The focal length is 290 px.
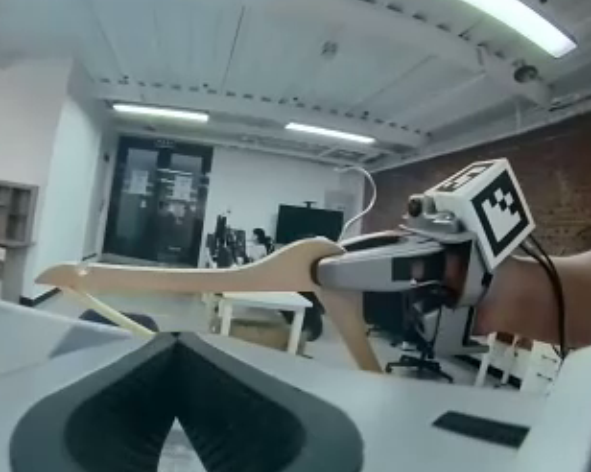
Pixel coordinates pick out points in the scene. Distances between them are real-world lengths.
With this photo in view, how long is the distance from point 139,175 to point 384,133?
3863 millimetres

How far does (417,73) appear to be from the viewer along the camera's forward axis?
9.281 feet

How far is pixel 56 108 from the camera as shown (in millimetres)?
2058

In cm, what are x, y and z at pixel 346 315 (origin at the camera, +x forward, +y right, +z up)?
(27.7, 4.7, -7.1)

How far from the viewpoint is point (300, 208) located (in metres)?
5.122

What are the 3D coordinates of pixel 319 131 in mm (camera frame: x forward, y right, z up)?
(3727, 358, 1313)

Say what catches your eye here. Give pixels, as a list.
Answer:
- hanger (190,273)

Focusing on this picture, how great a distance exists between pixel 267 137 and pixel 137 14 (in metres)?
2.975

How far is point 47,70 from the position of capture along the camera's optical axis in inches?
76.69

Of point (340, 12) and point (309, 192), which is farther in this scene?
point (309, 192)

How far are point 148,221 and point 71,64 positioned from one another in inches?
106.85

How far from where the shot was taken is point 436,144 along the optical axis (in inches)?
175.08

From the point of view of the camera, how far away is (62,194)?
2.477 metres

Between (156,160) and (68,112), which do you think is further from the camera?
(156,160)

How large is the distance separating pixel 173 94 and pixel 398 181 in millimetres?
3886

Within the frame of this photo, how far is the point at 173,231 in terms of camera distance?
4.393 m

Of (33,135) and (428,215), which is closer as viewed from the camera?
(428,215)

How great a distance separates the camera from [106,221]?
3.939 m
